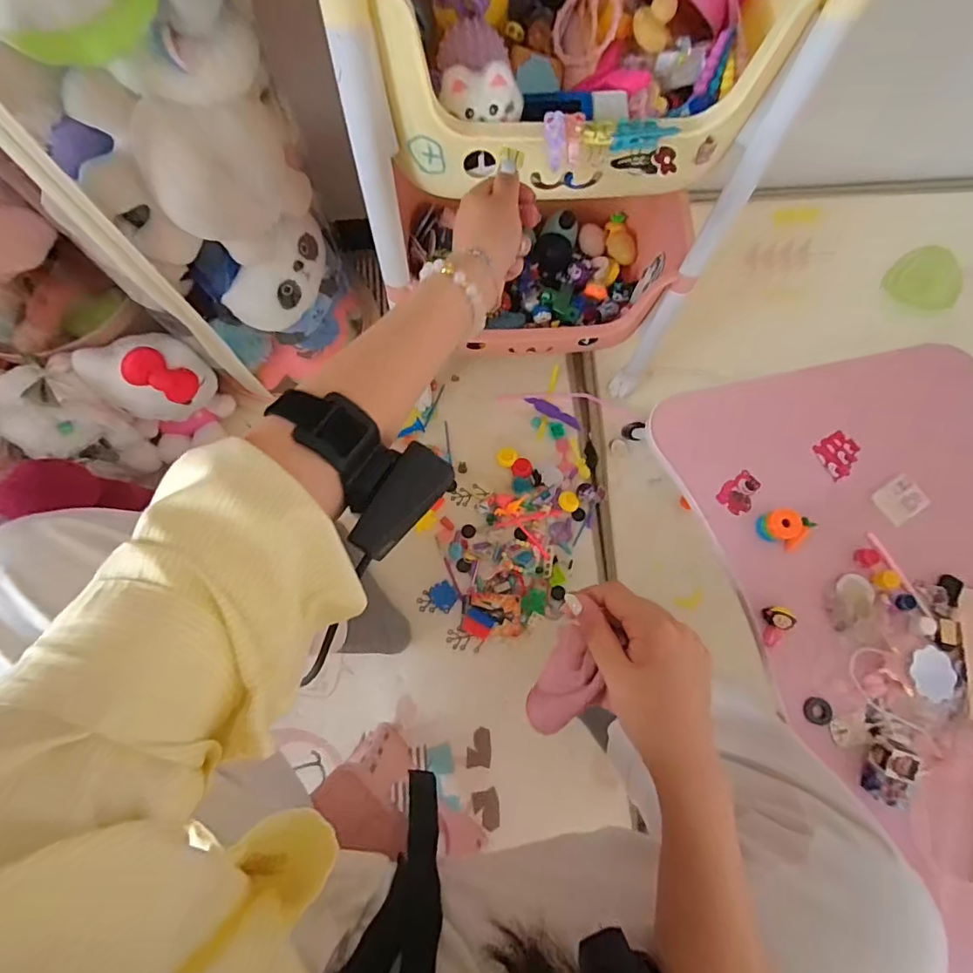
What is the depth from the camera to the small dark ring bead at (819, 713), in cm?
48.7
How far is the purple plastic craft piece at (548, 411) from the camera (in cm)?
83.0
